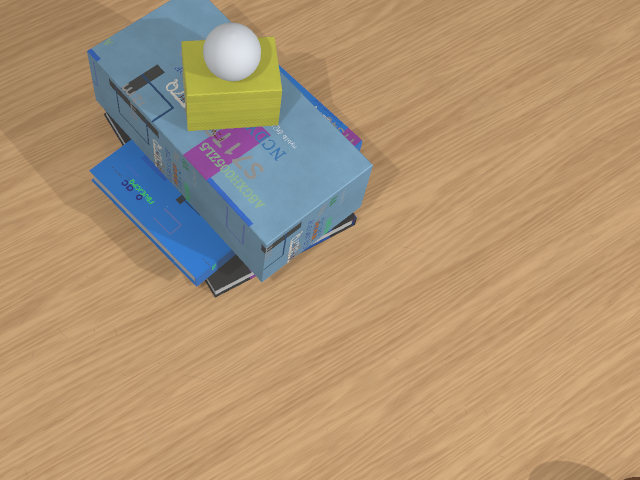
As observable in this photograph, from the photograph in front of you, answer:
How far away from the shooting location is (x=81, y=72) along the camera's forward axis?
0.927 meters

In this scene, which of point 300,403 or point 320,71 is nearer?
point 300,403

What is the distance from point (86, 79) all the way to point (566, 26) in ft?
1.579

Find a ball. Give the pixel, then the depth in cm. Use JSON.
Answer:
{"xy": [232, 51], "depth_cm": 71.5}

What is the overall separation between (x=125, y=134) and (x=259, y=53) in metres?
0.207

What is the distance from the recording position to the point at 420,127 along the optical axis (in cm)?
93.9

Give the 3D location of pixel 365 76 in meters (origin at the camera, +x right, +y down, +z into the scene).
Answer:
(0.044, -0.158, 0.958)

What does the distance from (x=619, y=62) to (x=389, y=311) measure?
1.209 ft

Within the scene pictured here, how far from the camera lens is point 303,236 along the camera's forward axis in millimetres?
803

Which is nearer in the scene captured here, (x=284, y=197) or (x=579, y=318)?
(x=284, y=197)

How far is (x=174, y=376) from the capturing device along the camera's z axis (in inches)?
31.93

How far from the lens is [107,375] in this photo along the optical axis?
2.643 ft

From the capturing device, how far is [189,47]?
760 millimetres

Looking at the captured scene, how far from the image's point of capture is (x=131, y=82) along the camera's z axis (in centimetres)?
80.1

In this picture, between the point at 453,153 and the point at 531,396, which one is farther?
the point at 453,153

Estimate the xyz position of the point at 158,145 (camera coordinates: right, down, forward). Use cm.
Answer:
(-13.2, -7.8, 81.3)

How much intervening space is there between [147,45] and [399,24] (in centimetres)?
28.5

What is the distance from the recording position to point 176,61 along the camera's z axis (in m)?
0.814
